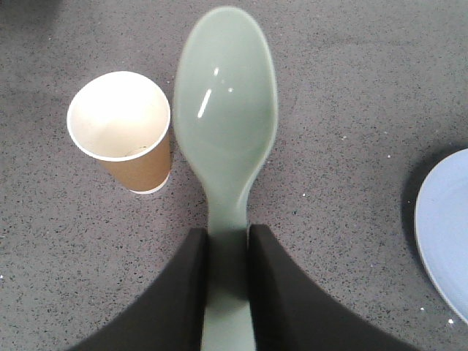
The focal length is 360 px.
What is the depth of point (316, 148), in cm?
45.3
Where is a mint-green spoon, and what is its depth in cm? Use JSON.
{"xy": [225, 121], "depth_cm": 12.9}
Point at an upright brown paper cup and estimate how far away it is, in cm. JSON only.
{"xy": [125, 131], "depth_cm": 38.5}
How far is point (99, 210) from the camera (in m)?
0.412
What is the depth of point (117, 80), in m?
0.336
